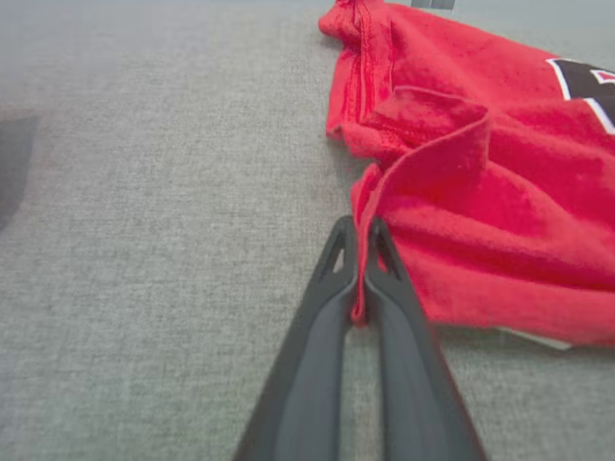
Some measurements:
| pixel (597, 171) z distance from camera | 4.9 in |
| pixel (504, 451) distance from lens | 3.9 in |
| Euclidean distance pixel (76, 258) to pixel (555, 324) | 6.5 in |
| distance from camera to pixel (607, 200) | 4.8 in |
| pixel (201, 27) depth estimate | 10.0 in |
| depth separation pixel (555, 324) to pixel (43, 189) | 2.2 in |
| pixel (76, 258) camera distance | 5.4 in |
